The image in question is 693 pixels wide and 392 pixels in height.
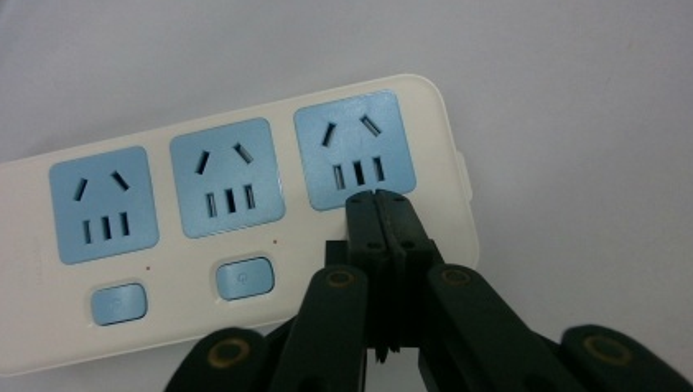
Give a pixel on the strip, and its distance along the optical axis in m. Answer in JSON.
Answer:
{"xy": [195, 252], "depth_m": 0.112}

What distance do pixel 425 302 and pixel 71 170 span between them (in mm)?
120

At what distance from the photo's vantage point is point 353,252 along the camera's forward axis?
0.076 m

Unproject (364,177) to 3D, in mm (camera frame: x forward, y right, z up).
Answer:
(113, 6, 6)

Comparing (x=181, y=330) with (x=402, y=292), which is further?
(x=181, y=330)

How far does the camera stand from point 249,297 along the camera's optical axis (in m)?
0.111

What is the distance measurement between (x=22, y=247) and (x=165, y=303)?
0.052m

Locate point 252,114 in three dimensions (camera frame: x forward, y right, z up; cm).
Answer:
(11.7, -3.1, 2.7)

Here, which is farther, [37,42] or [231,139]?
[37,42]

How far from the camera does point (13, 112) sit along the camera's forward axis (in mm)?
151

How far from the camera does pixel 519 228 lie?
138 mm

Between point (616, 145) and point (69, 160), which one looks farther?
point (616, 145)

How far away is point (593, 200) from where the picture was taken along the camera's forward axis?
0.454 ft

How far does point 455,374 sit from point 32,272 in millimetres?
132

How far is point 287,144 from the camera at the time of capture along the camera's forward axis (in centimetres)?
11.5

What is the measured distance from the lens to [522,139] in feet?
0.466

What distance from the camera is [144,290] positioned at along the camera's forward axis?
112 mm

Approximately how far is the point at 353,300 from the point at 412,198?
54 millimetres
